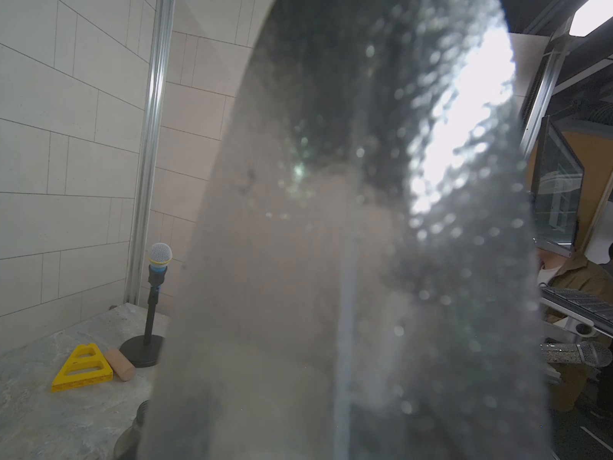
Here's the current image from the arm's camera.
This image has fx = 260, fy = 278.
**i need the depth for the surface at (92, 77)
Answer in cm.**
The depth is 62.0 cm.

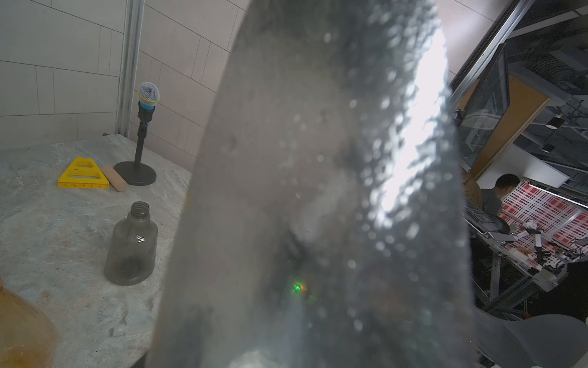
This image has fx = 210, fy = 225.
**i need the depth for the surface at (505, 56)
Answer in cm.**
The depth is 51.6 cm.

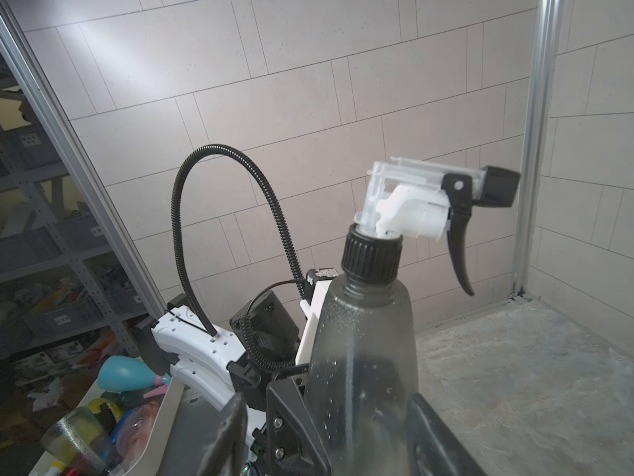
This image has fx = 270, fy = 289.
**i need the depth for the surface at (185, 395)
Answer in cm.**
The depth is 74.0 cm.

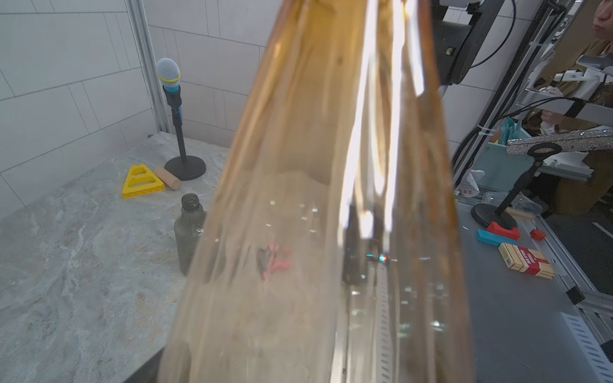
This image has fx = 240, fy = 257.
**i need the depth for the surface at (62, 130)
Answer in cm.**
The depth is 60.4 cm.

